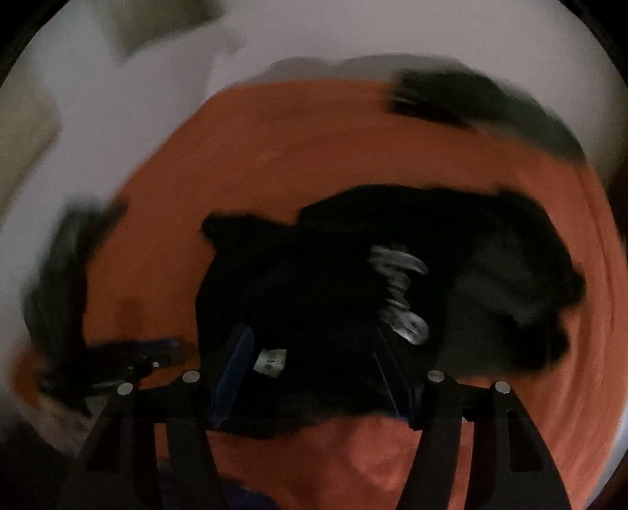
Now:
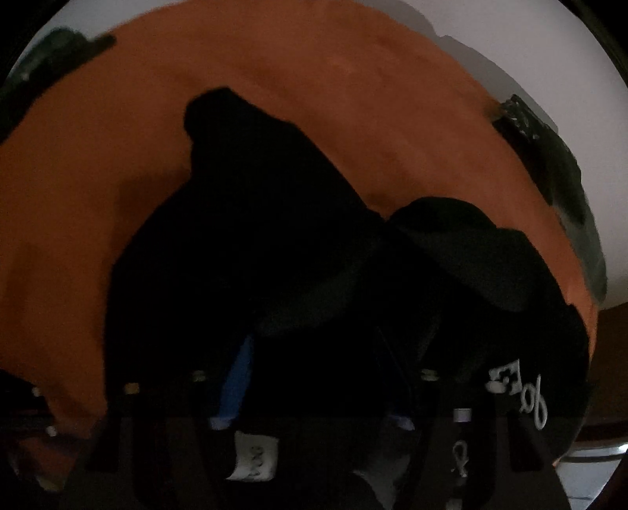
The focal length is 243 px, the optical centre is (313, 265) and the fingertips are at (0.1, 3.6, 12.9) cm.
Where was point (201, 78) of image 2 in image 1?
[198, 208]
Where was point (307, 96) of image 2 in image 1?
[257, 191]
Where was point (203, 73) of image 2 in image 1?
[197, 204]
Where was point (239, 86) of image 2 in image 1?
[218, 202]
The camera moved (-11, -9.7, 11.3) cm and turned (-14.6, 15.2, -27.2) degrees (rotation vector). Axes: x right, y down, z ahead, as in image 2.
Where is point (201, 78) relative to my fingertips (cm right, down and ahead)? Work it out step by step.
Same point in image 1: (198, 208)
Lens distortion: too large to triangulate
Depth ≈ 14.2 cm
Right of the camera ≈ -9.4 cm
Down from the camera ≈ -15.7 cm
From the fingertips = (right, down, depth) - fingertips = (-9.4, -15.7, 14.2) - (0.1, 3.6, 12.9) = (-9.5, -19.3, 1.3) cm
Would the fingertips close on that exact spot? no
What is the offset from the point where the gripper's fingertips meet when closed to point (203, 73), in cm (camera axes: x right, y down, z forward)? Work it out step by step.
Same point in image 1: (197, 204)
Lens distortion: too large to triangulate
Depth ≈ 14.4 cm
Right of the camera ≈ -9.5 cm
Down from the camera ≈ -16.7 cm
From the fingertips = (right, down, depth) - fingertips = (-9.5, -16.7, 14.4) - (0.1, 3.6, 12.9) = (-9.6, -20.3, 1.5) cm
Would the fingertips close on that exact spot? no
